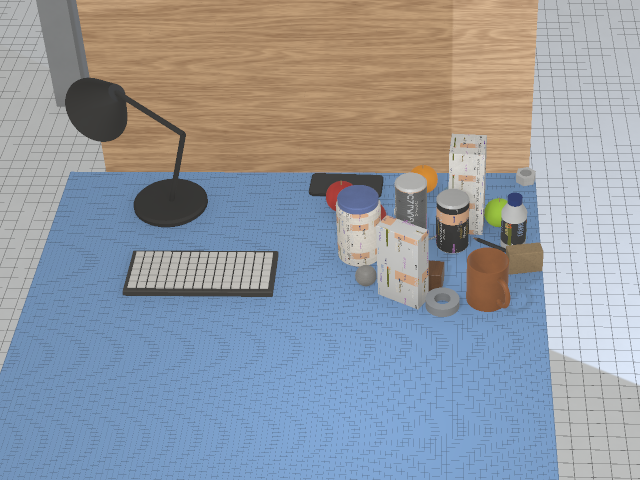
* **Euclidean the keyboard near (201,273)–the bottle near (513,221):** 2.1 feet
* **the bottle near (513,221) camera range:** 9.3 feet
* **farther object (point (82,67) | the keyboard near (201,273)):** Point (82,67)
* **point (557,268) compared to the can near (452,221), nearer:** The can near (452,221)
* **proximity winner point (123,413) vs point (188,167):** Point (123,413)
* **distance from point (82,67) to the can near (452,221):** 6.8 feet
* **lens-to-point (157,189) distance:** 10.1 feet
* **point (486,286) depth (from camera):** 8.9 feet
